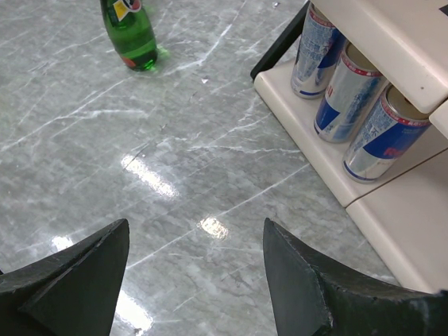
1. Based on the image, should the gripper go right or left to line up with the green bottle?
Left.
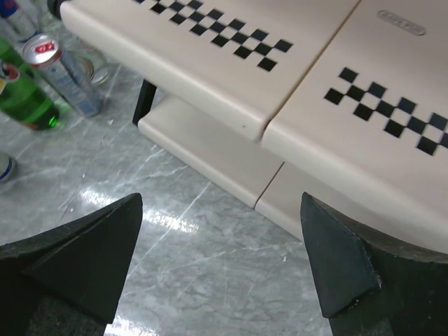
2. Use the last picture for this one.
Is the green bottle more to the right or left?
Left.
